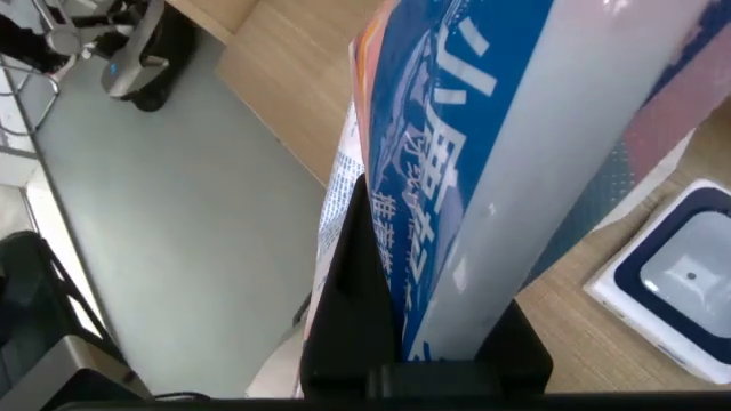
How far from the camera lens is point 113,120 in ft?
6.70

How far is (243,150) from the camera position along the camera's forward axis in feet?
5.21

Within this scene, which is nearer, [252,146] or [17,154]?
[252,146]

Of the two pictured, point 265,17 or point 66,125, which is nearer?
point 265,17

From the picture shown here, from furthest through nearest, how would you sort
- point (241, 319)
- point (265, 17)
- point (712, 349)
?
point (241, 319) > point (265, 17) > point (712, 349)

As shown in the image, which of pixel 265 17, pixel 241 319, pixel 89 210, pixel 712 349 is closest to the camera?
pixel 712 349

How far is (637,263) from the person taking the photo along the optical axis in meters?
0.26

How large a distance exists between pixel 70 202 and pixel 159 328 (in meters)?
1.04

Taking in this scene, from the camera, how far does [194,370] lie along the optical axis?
1461 mm

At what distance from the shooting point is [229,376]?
4.559 ft

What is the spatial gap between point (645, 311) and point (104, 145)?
242.6 centimetres

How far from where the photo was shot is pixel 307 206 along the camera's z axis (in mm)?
1398

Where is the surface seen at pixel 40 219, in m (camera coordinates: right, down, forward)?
(-1.827, 0.089, 2.097)

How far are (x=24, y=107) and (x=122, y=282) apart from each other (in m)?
1.59

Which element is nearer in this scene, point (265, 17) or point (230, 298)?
point (265, 17)

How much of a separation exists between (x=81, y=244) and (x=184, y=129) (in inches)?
33.34

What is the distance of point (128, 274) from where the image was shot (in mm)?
1730

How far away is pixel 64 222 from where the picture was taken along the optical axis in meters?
2.04

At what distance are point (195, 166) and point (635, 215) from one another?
5.593ft

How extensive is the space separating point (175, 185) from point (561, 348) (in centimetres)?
175.8

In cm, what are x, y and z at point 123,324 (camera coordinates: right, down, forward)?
(-108.3, 54.6, 167.6)

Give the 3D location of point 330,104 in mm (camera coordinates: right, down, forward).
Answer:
(-43, -128, 481)

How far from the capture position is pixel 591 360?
0.31m
